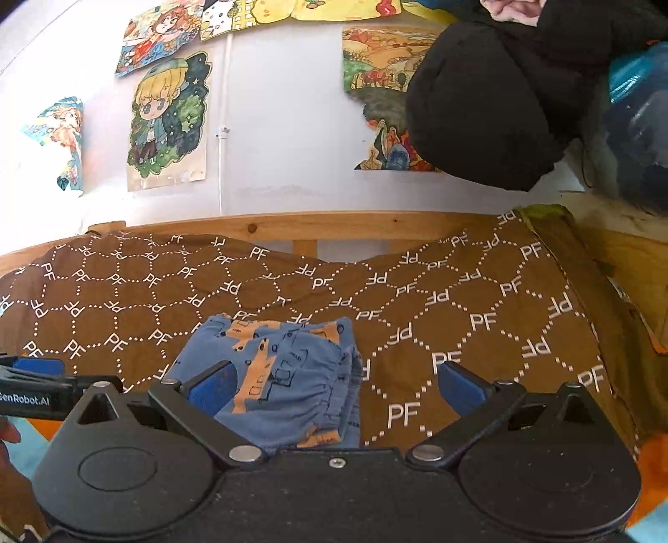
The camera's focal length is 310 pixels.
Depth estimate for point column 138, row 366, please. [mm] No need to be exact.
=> 352 mm
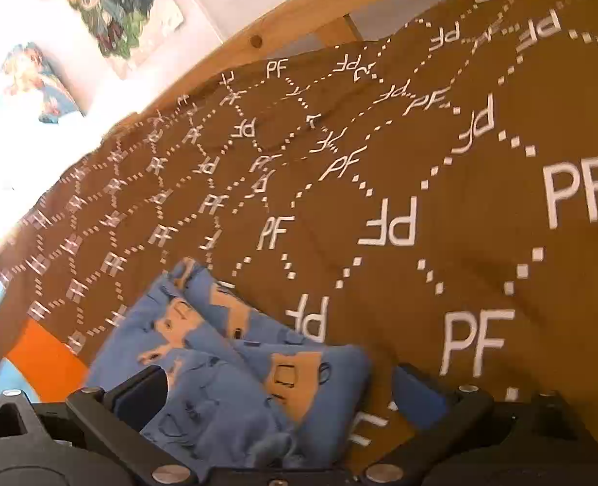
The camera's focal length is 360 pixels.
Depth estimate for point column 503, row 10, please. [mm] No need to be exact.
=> 197 mm
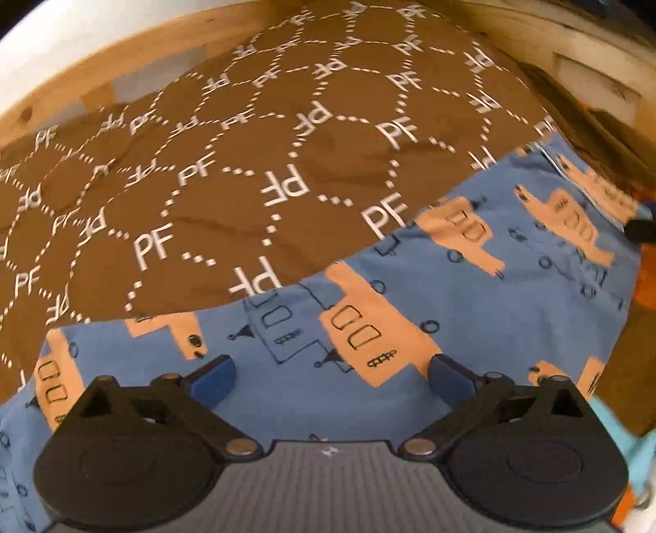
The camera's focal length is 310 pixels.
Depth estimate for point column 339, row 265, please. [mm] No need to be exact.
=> 196 mm
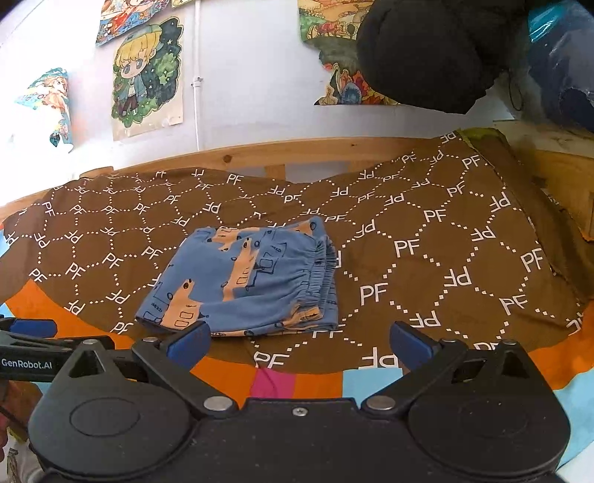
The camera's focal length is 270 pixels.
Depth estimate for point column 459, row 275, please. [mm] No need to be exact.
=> 271 mm
